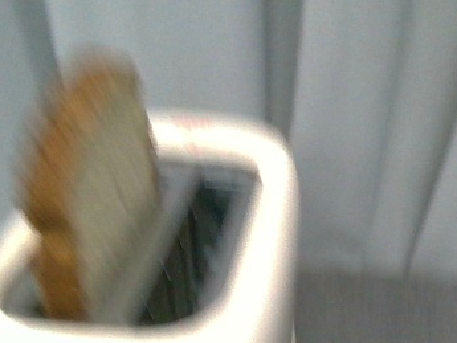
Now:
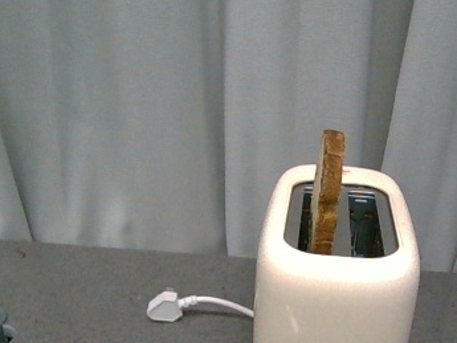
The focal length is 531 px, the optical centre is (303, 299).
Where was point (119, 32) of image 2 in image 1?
out of view
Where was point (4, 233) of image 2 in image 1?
out of view
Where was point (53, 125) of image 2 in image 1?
out of view
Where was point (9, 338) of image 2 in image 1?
out of view
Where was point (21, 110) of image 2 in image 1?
out of view
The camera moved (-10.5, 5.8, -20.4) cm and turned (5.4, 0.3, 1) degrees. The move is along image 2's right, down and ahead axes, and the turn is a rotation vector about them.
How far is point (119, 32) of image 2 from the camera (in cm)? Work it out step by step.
In image 1: out of view, so can't triangulate
Depth ≈ 58.0 cm
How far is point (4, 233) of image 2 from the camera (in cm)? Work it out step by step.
In image 1: out of view, so can't triangulate
Depth ≈ 72.5 cm
